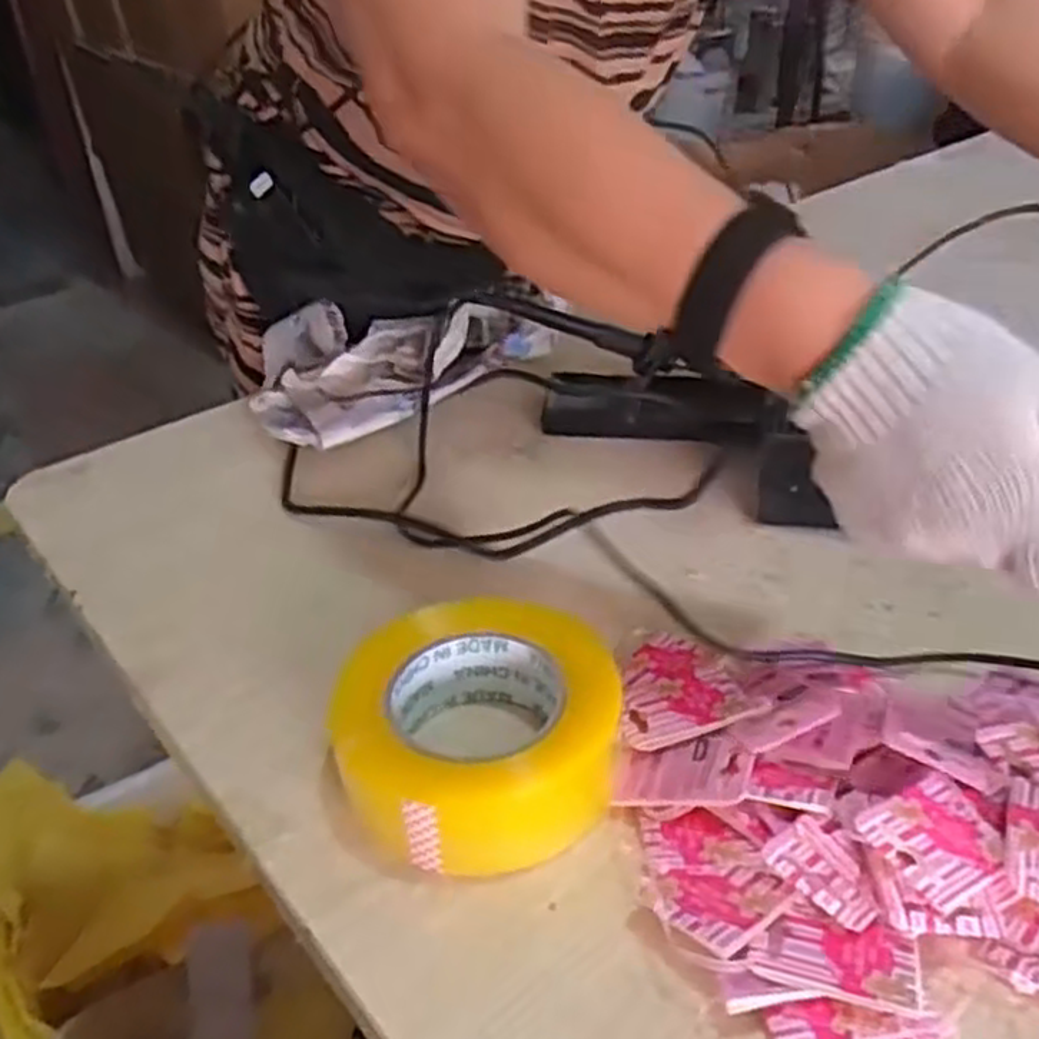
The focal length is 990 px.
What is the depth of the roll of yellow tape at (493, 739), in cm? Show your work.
Edge pixels: (328, 737), (618, 737)
Physical span: about 13.0 cm
Span in pixels = 618 - 328 = 290 px
Depth = focal length * physical span / span in pixels = 990 * 13.0 / 290 = 44.4 cm
